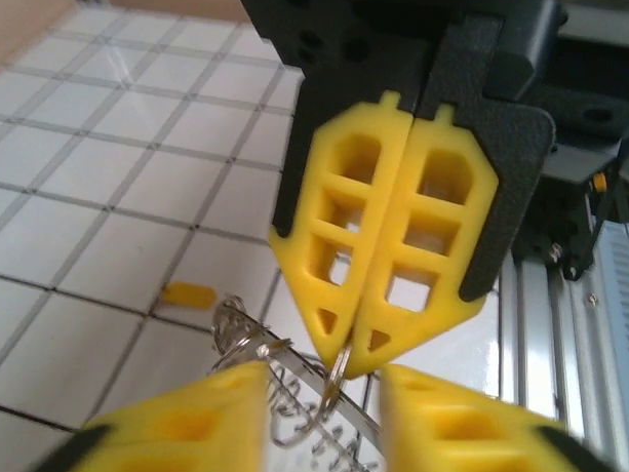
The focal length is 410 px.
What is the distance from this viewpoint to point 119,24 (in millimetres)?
655

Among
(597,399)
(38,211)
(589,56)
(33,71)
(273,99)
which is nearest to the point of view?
(589,56)

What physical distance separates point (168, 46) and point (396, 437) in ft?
2.21

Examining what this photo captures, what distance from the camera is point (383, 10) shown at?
0.09m

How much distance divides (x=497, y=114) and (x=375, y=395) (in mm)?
280

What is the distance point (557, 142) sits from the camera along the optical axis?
0.11 m

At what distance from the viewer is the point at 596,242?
1.215ft

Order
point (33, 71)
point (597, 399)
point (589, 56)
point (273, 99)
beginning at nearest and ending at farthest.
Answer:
point (589, 56) → point (597, 399) → point (273, 99) → point (33, 71)

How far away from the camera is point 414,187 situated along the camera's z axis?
0.09 m

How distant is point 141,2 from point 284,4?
79.8cm

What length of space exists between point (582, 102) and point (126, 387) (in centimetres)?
34.6

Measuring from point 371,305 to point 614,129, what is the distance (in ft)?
0.26

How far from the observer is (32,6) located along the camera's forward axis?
65.9 centimetres

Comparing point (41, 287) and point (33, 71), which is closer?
point (41, 287)

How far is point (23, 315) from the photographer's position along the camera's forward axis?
358 mm

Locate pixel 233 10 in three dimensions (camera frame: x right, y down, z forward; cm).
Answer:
(-13.9, -38.7, 69.2)

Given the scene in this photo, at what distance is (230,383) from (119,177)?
1.432 ft

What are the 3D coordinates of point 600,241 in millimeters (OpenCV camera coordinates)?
(281, 6, 394)

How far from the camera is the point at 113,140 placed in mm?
491

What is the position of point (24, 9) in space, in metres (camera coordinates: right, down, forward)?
(-0.466, -0.363, 0.646)

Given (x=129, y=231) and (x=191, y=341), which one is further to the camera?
(x=129, y=231)

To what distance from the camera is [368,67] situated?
0.284ft

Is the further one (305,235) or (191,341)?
(191,341)
